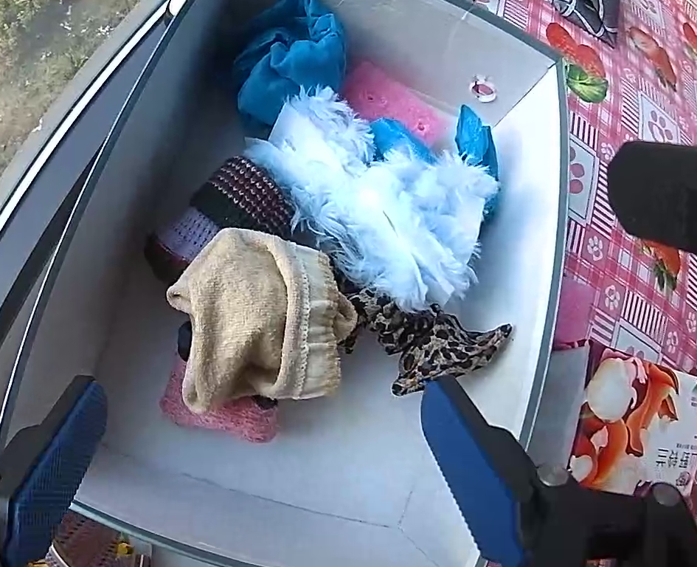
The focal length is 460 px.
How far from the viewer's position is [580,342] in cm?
26.2

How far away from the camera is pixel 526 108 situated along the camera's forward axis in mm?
258

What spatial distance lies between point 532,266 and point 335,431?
13.8cm

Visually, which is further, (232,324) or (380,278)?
(380,278)

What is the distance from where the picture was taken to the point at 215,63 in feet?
0.809

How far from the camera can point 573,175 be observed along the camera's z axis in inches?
12.90

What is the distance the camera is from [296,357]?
0.585 feet

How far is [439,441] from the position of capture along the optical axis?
102 millimetres

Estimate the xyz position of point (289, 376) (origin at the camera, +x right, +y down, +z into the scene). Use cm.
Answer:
(-2.3, 3.8, 17.9)

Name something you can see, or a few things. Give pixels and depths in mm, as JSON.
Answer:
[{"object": "dark striped knit", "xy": [244, 196], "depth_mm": 207}]

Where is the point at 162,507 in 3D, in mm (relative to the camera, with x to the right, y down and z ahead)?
(-74, 97, 164)

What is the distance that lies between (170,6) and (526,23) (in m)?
0.584

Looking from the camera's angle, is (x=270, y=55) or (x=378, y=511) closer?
(x=270, y=55)

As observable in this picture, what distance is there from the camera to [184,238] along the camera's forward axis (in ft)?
0.669

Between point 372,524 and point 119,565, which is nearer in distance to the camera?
point 372,524

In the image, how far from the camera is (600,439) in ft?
0.723

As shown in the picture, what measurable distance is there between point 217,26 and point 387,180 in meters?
0.137

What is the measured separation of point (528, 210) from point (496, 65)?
0.311 feet
